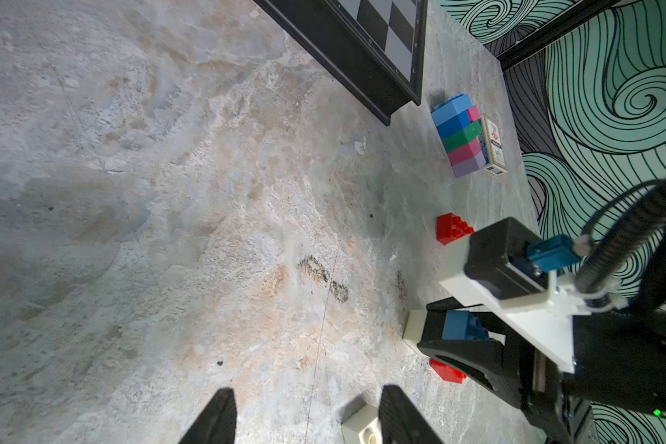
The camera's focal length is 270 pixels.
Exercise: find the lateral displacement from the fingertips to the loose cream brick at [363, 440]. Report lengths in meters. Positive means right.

+0.041

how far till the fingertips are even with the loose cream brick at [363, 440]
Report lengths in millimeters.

53

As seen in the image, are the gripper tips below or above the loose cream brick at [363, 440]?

above

